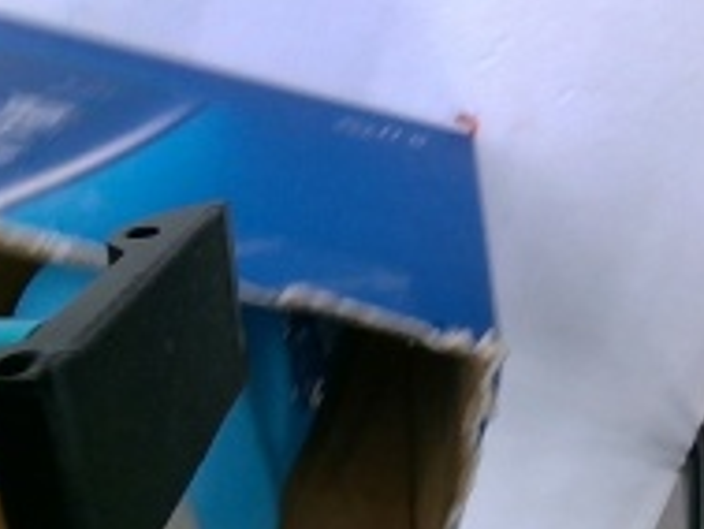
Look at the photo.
Prompt: Report the point-to-point distance between the point at (597, 203) and the point at (549, 39). Use inches. Use a full sentence.
Response: Measured in 3D, the distance from the point at (597, 203) to the point at (549, 39) is 2.7 inches.

Prompt: Let me know the depth of the point at (698, 396). Use inches. Use a full sentence.
Response: The distance between the camera and the point at (698, 396) comes out to 13.7 inches.

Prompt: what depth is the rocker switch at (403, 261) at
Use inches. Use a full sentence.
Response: The camera can't see the rocker switch from here.

